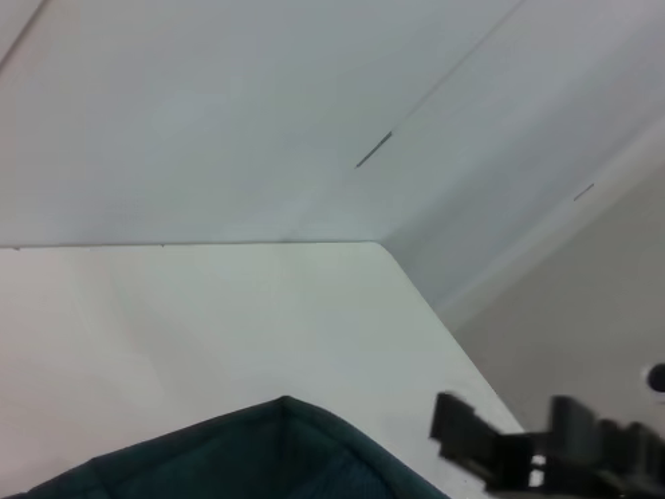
<question>Identify whichever of the point at (x=46, y=439) and the point at (x=354, y=341) lies farther from the camera.</question>
<answer>The point at (x=354, y=341).</answer>
<question>Assess if the point at (x=436, y=107) is at a larger distance from the camera than the point at (x=50, y=471).</question>
<answer>Yes.</answer>
<question>Distance of the point at (x=295, y=318) from camera < 30 cm?</question>
<answer>No.</answer>
<question>I'd like to know the distance between the point at (x=242, y=71) and the point at (x=46, y=439).</question>
<answer>22.9 cm.</answer>
